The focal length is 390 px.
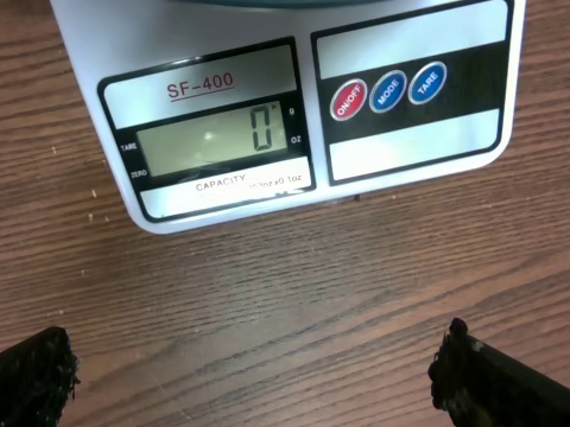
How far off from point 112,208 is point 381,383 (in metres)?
0.164

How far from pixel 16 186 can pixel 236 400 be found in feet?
0.486

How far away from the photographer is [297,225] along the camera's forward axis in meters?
0.174

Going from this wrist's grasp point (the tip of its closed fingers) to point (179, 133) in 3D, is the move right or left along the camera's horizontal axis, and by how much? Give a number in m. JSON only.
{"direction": "left", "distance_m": 0.031}

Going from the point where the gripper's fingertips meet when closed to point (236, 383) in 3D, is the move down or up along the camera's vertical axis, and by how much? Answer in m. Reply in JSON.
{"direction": "down", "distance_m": 0.054}

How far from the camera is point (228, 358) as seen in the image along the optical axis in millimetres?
193

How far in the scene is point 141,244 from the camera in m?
0.168

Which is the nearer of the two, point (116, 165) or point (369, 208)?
point (116, 165)

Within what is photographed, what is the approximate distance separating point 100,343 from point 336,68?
0.164 m

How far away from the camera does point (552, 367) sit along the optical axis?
0.712ft

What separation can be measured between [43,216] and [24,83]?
0.054m

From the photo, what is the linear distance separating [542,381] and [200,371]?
0.525 feet

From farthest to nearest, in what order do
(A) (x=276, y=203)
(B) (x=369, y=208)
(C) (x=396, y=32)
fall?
(B) (x=369, y=208)
(A) (x=276, y=203)
(C) (x=396, y=32)

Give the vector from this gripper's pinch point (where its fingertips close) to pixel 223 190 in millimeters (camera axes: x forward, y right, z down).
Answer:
(54, -17, -43)

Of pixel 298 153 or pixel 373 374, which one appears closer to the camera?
pixel 298 153

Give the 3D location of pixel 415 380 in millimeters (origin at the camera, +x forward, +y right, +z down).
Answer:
(210, 69, 90)

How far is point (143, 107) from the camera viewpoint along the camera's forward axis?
0.430 ft

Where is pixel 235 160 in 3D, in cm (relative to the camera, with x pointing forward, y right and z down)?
(14.4, -1.9, -2.0)

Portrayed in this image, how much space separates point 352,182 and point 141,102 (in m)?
0.083

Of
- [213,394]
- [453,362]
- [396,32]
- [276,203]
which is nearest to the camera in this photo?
[453,362]

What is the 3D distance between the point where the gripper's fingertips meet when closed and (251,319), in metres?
0.094

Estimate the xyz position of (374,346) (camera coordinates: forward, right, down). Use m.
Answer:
(0.200, 0.046, 0.068)

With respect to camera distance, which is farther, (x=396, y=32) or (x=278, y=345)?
(x=278, y=345)

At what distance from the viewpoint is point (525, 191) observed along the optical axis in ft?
0.591

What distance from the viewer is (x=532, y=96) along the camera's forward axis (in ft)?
0.545

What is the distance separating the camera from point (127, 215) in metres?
0.163

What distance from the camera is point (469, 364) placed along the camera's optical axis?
8.8 cm
